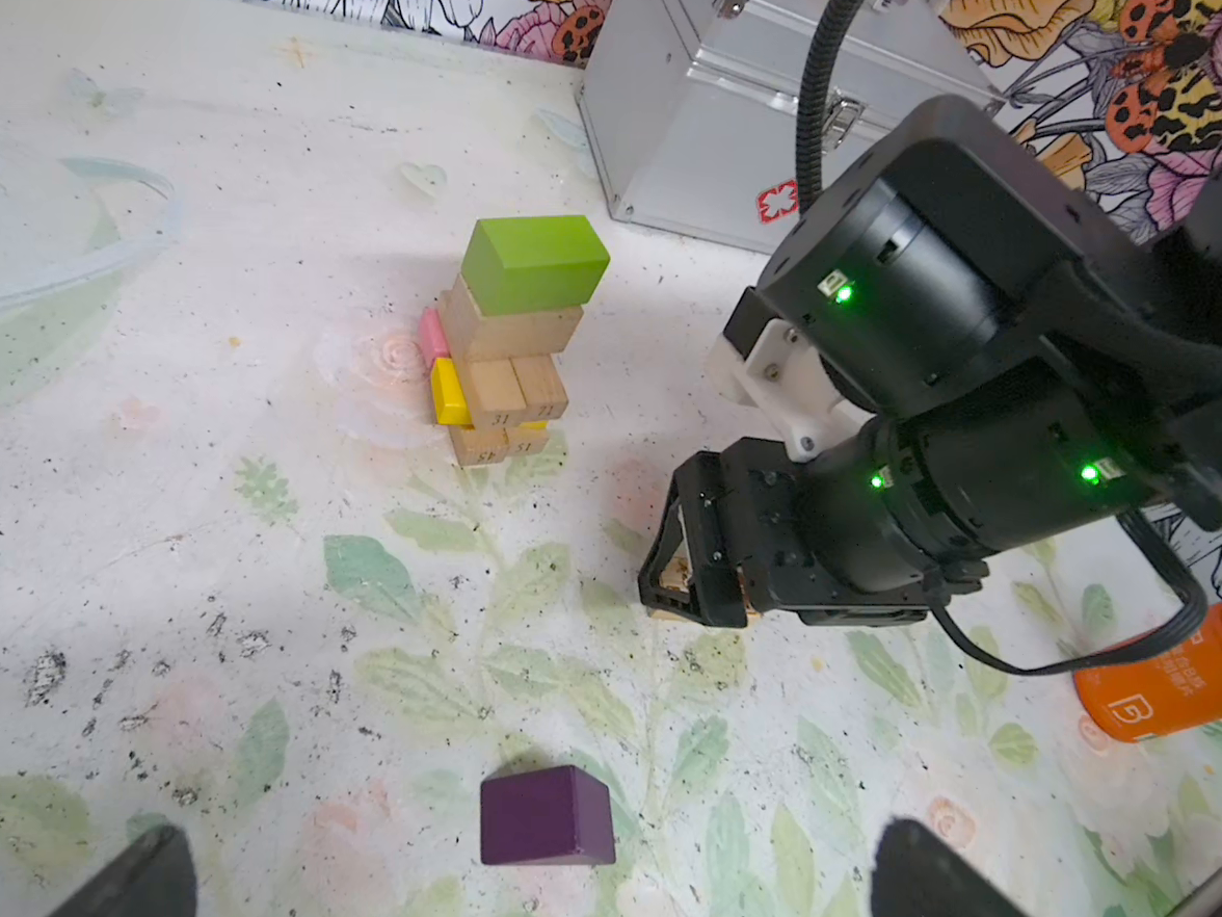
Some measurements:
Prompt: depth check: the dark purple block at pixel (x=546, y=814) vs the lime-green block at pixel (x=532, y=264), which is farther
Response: lime-green block

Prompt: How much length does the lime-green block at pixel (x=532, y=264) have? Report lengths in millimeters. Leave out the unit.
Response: 68

